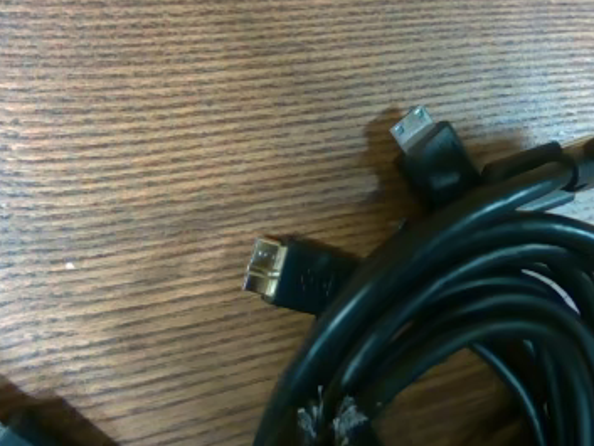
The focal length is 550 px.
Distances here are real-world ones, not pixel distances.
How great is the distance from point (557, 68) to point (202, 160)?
9.8 cm

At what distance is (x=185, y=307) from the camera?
0.12 metres

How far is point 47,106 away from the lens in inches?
4.30

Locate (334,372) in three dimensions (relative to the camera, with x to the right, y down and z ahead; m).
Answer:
(0.007, 0.029, 0.106)

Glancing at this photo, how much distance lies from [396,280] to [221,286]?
4.0 cm

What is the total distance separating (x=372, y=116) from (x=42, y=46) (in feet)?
0.23

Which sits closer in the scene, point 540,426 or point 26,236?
point 26,236

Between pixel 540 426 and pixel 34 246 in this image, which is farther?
pixel 540 426

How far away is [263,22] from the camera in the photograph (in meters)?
0.12

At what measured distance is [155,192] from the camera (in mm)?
117

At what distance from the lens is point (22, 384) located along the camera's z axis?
0.370 feet

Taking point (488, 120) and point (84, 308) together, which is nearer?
point (84, 308)

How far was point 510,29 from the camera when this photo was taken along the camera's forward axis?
0.451 ft

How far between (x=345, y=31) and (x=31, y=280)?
0.09 metres

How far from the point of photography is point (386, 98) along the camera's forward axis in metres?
0.13

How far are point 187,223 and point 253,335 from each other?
30 mm

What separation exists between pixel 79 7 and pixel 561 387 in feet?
0.45

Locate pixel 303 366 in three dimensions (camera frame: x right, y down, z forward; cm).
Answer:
(0.1, 2.7, 10.4)

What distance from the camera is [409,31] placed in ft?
0.42

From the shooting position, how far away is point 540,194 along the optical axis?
0.11m

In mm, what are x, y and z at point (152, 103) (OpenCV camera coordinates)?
(-29, -24, 115)
